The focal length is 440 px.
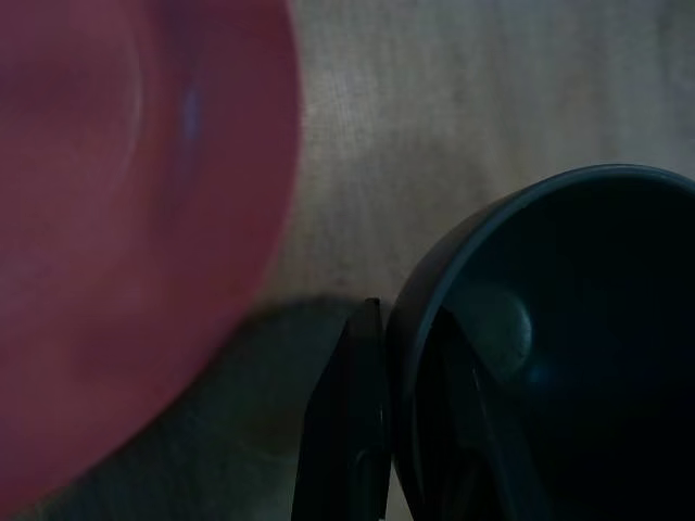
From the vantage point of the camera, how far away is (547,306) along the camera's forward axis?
0.14 m

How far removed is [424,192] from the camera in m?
0.18

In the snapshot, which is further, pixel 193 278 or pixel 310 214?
pixel 310 214

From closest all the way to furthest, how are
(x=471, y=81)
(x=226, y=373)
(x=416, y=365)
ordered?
(x=416, y=365)
(x=226, y=373)
(x=471, y=81)

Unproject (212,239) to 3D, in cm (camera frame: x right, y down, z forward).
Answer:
(-3.8, -0.6, 12.5)

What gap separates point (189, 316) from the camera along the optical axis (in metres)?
0.12

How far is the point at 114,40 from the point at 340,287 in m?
0.10

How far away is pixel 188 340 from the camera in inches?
4.67

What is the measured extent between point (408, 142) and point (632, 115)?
163 millimetres

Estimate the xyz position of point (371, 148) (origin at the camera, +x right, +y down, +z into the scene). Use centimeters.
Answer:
(0.9, -4.1, 16.4)

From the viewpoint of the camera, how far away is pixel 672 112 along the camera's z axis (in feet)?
0.90

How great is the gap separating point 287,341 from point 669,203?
10.8 centimetres

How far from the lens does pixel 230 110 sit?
12.7cm

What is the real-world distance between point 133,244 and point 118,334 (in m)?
0.02

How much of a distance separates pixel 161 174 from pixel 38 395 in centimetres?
6.3

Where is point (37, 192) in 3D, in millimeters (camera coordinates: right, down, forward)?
(-79, -17, 113)

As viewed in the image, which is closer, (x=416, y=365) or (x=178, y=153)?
(x=416, y=365)

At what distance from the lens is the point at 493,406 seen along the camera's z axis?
69mm

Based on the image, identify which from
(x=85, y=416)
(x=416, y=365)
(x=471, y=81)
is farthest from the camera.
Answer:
(x=471, y=81)

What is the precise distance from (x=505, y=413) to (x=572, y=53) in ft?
0.73

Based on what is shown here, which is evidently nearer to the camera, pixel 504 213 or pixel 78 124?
pixel 504 213

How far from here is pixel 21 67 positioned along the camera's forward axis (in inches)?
4.40

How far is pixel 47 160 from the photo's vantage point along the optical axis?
11.4 cm
